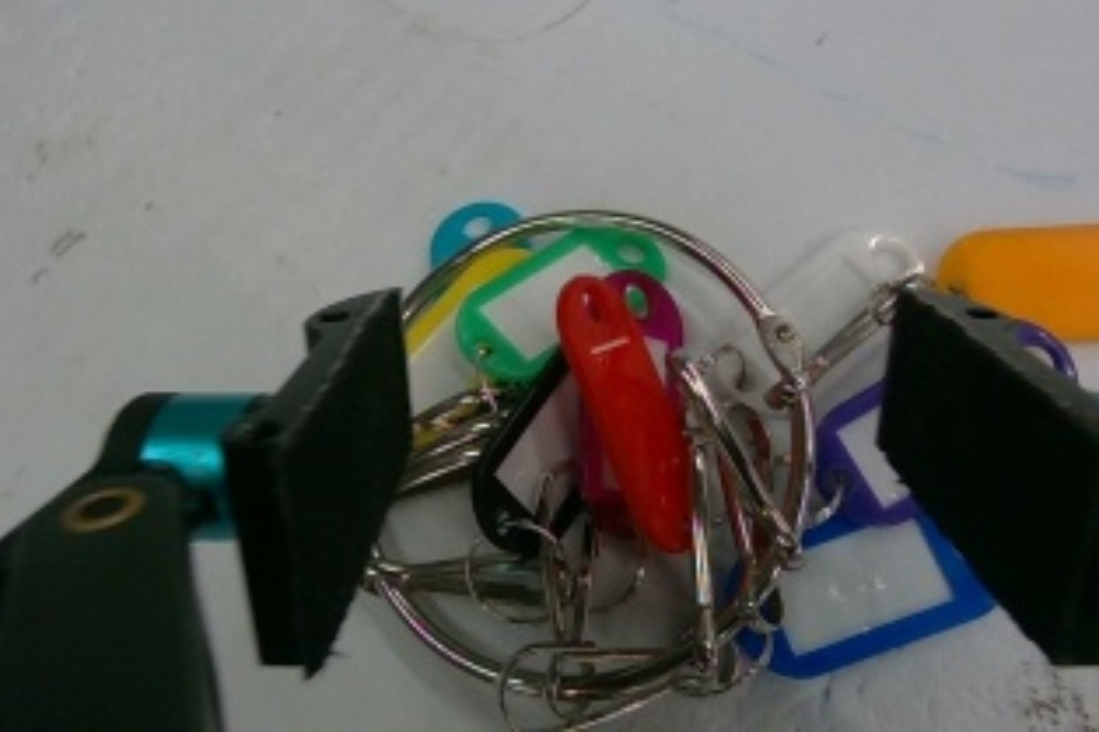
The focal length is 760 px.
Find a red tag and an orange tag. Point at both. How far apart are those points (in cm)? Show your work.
Red tag: at (628, 408), depth ≈ 11.8 cm
Orange tag: at (1072, 278), depth ≈ 13.8 cm
Offset across the image ≈ 8.5 cm
Depth offset = 13.8 - 11.8 = 2.0 cm
Distance = √(offset across the image² + depth offset²) = √(8.5² + 2.0²) = 8.7 cm
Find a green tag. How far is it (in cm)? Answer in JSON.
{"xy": [533, 313], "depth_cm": 13.9}
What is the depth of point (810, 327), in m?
0.143
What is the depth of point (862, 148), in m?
0.164
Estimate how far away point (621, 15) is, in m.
0.190
